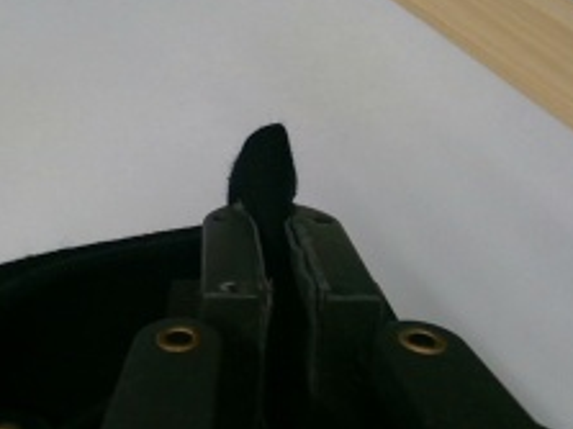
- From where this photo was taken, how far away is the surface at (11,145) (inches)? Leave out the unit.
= 10.2
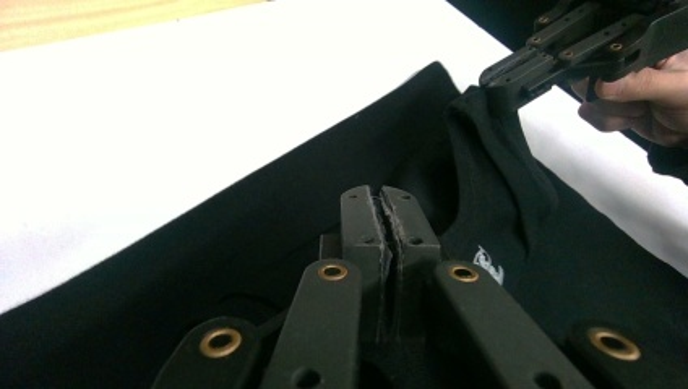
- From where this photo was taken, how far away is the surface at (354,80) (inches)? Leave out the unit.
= 11.6
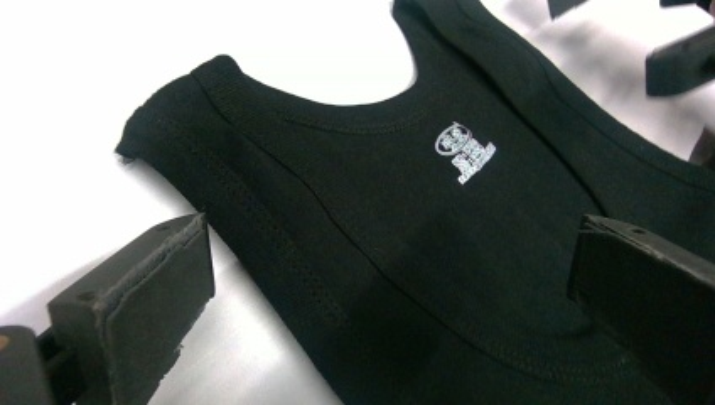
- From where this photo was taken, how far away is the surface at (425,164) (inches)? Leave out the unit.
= 6.0
